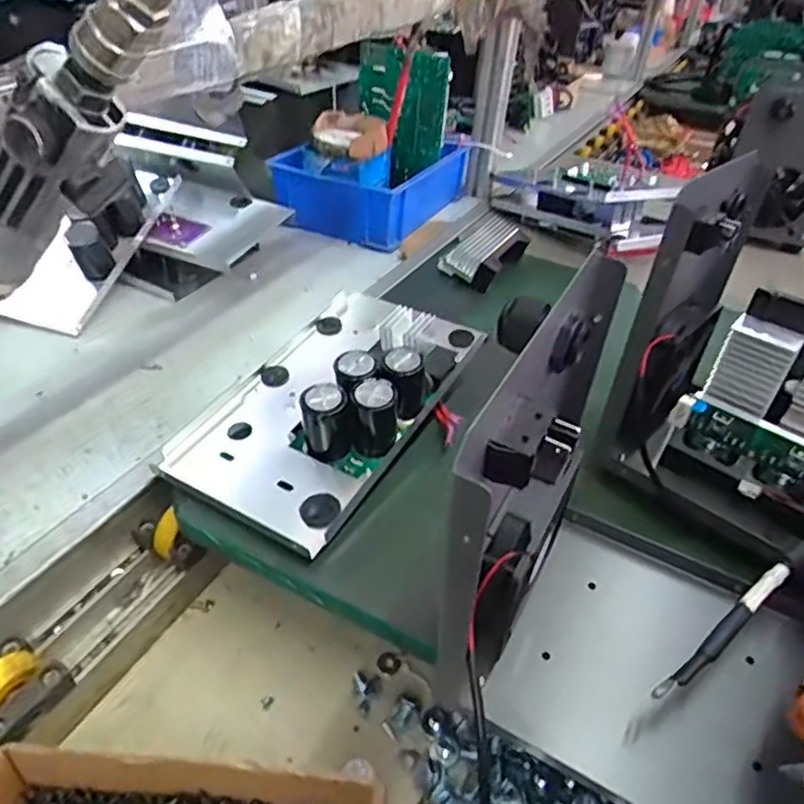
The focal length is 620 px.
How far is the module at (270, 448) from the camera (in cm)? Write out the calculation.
Opposite edges: (403, 305), (232, 516)
Physical size ≈ 22.3 cm
Size in the image = √((403 − 232)² + (516 − 305)²) = 272 px
Distance from the camera = focal length × physical size / size in the image = 620 × 22.3 / 272 = 50.8 cm
